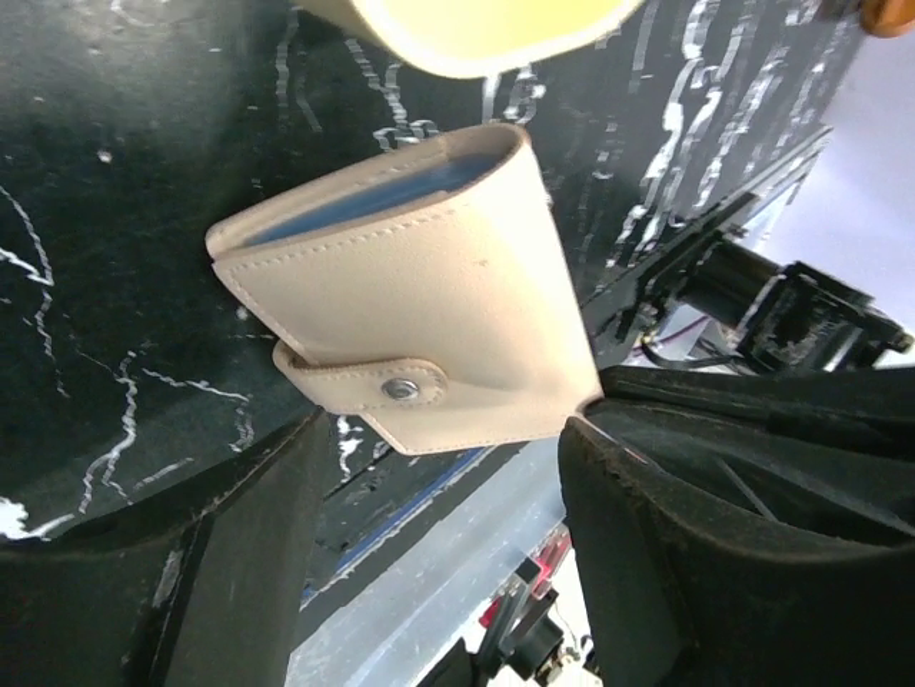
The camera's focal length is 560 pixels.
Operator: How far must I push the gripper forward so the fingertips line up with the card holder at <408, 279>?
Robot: approx. 5 mm
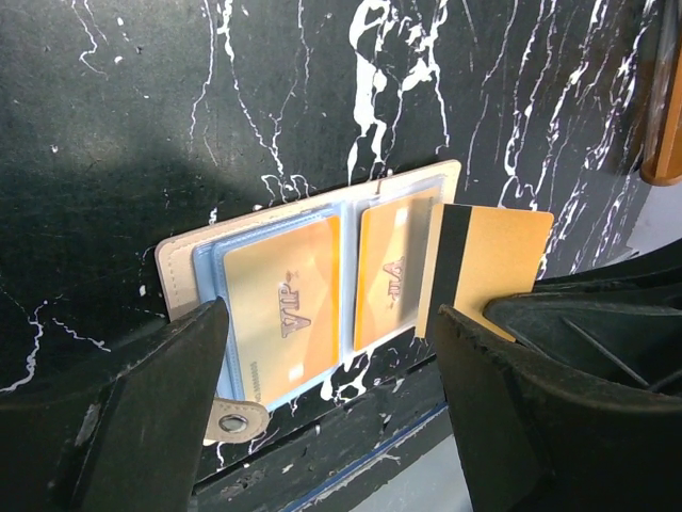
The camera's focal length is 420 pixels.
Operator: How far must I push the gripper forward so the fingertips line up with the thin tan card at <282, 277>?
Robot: approx. 21 mm
